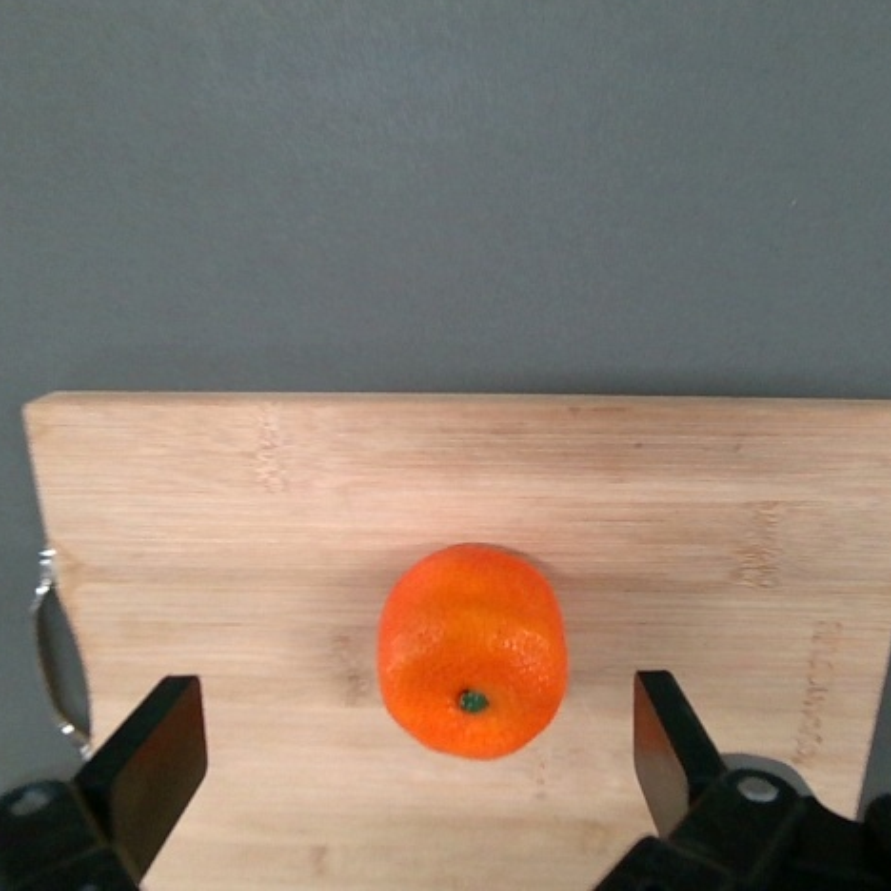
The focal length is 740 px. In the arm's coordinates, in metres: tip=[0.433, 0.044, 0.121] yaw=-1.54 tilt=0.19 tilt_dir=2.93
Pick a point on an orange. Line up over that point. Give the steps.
Orange: at (473, 657)
Where the gripper would land: (455, 521)
Offset right in the image ≈ 0.008 m
Offset up in the image ≈ -0.023 m
Image right, in the arm's axes = (cos(yaw), sin(yaw)) = (cos(-1.54), sin(-1.54)) = (0.031, -1.000)
Image up, in the arm's axes = (-sin(yaw), cos(yaw)) = (1.000, 0.031)
Move = offset right · image right + offset up · image up = 0.008 · (0.031, -1.000) + (-0.023) · (1.000, 0.031) = (-0.023, -0.009) m
New position = tip + move = (0.433, 0.044) + (-0.023, -0.009) = (0.410, 0.035) m
Length of the move = √((-0.023)² + (-0.009)²) = 0.025 m
Already lined up (within 0.02 m)? 0.025 ≥ 0.02, so no
